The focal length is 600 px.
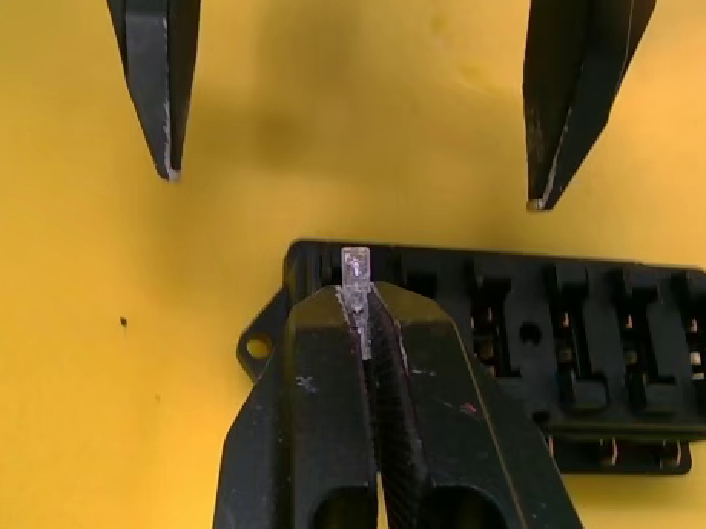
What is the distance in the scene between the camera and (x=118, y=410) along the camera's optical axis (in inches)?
4.85

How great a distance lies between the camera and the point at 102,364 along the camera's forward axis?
126 mm

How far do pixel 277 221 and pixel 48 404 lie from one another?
0.213ft

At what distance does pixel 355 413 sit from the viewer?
0.065 metres

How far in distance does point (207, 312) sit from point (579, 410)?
0.080 metres

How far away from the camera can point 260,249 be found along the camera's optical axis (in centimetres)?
14.4

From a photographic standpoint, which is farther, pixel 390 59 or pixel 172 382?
pixel 390 59

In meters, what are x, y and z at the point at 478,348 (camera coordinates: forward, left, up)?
(0.132, -0.026, -0.018)

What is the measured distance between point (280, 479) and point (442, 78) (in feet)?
0.465

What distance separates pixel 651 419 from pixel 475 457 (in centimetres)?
8.2

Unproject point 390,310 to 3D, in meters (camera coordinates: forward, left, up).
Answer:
(0.084, -0.005, -0.006)

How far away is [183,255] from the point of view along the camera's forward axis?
0.454ft

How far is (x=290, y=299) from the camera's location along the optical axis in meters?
0.129

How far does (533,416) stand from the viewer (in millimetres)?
125

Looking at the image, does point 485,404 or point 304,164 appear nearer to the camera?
point 485,404

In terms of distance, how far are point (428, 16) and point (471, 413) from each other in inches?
5.88

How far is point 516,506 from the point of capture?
0.060 metres

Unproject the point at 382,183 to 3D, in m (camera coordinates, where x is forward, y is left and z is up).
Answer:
(0.159, -0.008, 0.021)

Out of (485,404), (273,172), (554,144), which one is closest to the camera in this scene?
(485,404)

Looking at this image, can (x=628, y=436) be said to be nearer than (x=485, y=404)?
No

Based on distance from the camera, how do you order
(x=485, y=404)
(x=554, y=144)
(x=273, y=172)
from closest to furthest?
(x=485, y=404) < (x=554, y=144) < (x=273, y=172)

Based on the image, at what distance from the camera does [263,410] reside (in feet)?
0.220

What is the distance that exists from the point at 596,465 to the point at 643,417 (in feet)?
0.057
